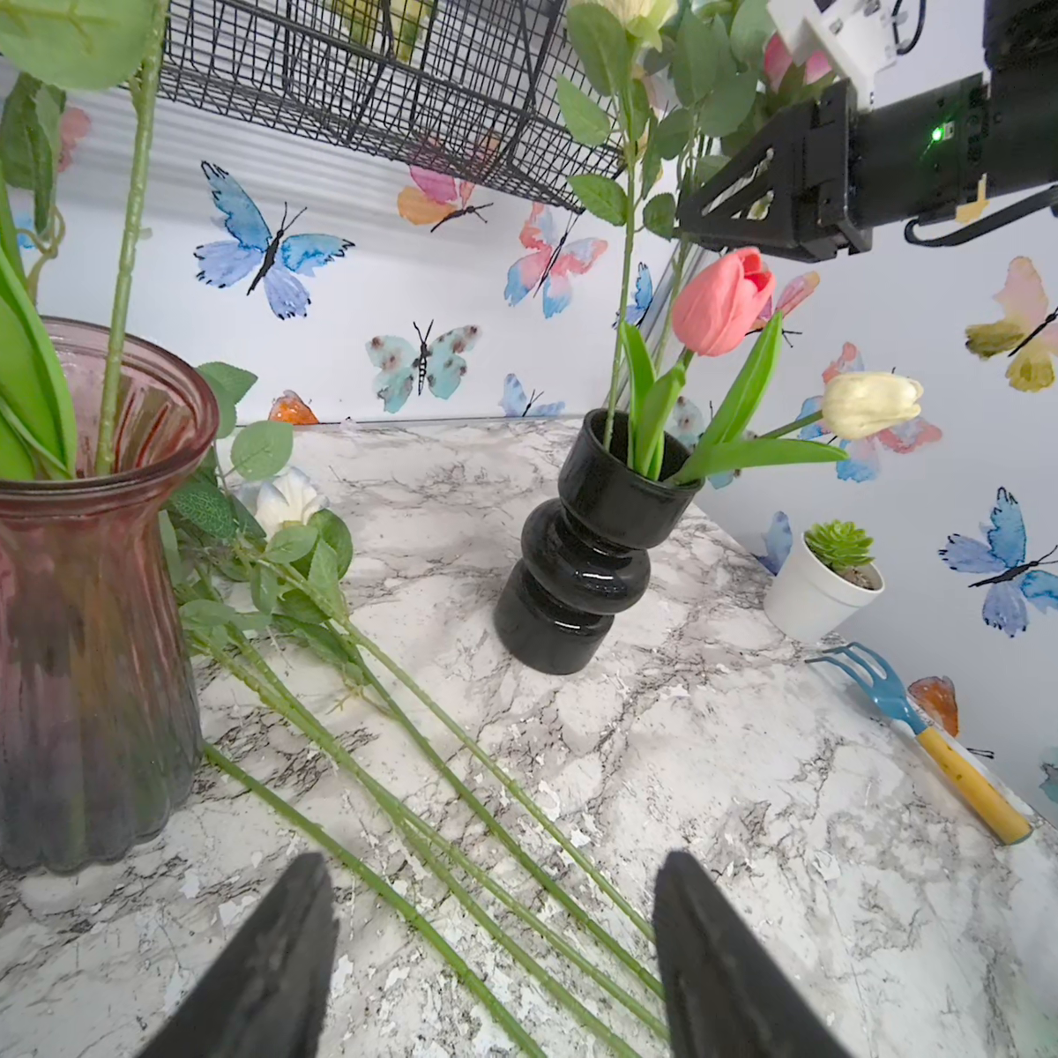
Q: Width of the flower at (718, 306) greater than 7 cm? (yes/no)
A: No
